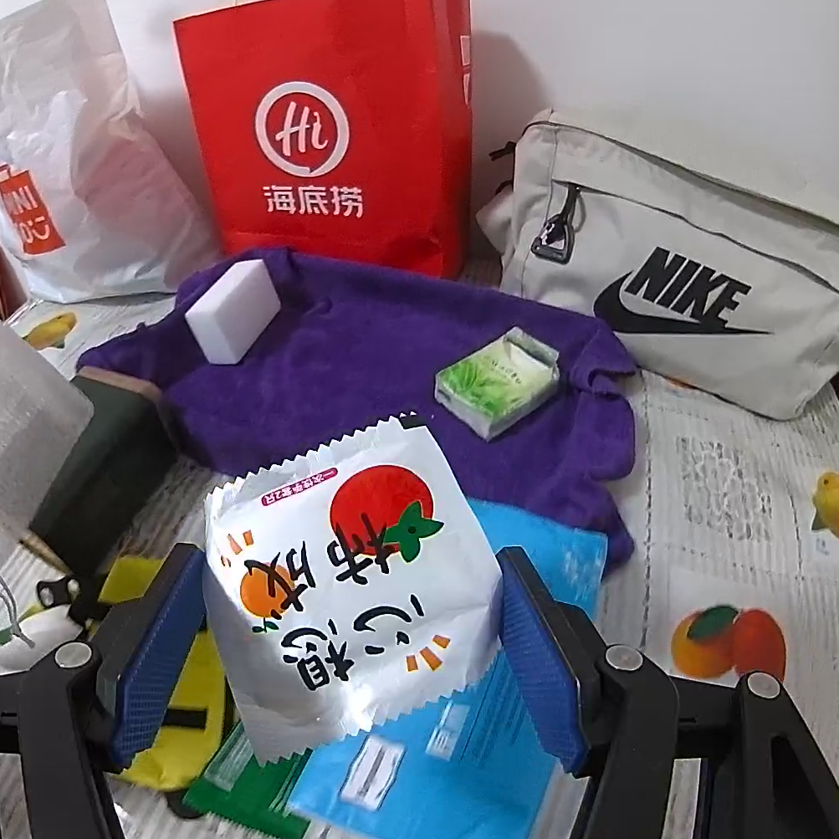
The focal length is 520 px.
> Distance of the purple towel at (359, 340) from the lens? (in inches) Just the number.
16.1
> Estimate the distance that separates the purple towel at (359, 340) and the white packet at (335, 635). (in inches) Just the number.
12.9
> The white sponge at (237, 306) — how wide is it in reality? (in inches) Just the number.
2.2
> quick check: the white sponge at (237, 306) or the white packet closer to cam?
white packet
